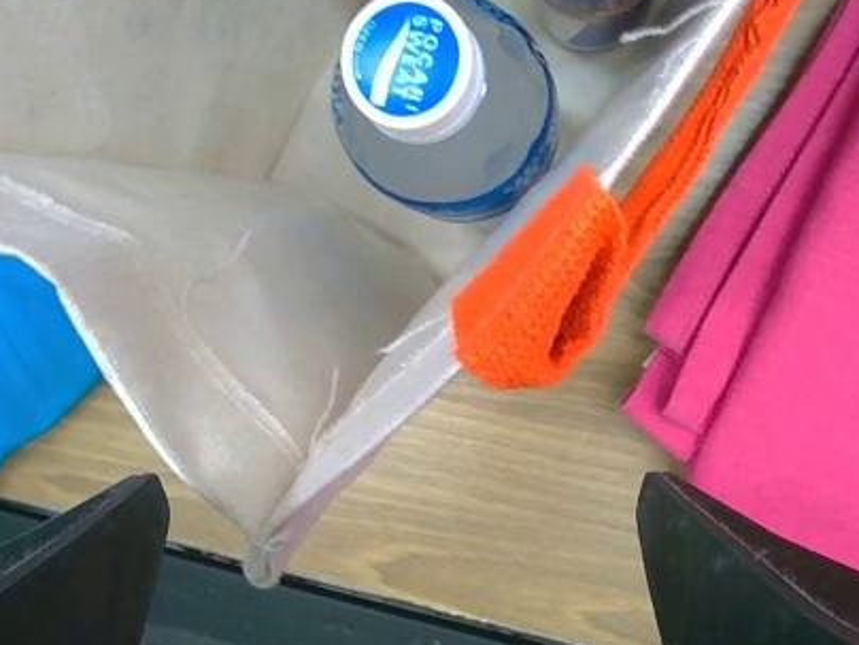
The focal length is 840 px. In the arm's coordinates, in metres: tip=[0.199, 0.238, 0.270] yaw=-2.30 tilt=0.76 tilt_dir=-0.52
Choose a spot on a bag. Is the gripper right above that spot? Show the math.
Bag: pixel (69, 67)
Where the gripper would land: (522, 356)
Offset right in the image ≈ -0.112 m
Offset up in the image ≈ 0.098 m
Image right, in the arm's axes = (cos(yaw), sin(yaw)) = (cos(-2.30), sin(-2.30)) = (-0.666, -0.746)
Image up, in the arm's axes = (-sin(yaw), cos(yaw)) = (0.746, -0.666)
Move = offset right × image right + offset up × image up = -0.112 × (-0.666, -0.746) + 0.098 × (0.746, -0.666) = (0.148, 0.018) m
Goal = tip + move = (0.199, 0.238) + (0.148, 0.018) = (0.347, 0.256) m
Length of the move = √(0.148² + 0.018²) = 0.149 m
Lined up (within 0.02 m)? 0.149 ≥ 0.02, so no
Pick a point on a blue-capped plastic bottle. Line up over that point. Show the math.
Blue-capped plastic bottle: pixel (441, 84)
Where the gripper would land: (522, 356)
Offset right in the image ≈ 0.000 m
Offset up in the image ≈ 0.081 m
Image right, in the arm's axes = (cos(yaw), sin(yaw)) = (cos(-2.30), sin(-2.30)) = (-0.666, -0.746)
Image up, in the arm's axes = (-sin(yaw), cos(yaw)) = (0.746, -0.666)
Move = offset right × image right + offset up × image up = 0.000 × (-0.666, -0.746) + 0.081 × (0.746, -0.666) = (0.060, -0.054) m
Goal = tip + move = (0.199, 0.238) + (0.060, -0.054) = (0.259, 0.184) m
Length of the move = √(0.060² + (-0.054)²) = 0.081 m
Lined up before moving (within 0.02 m)? 0.081 ≥ 0.02, so no
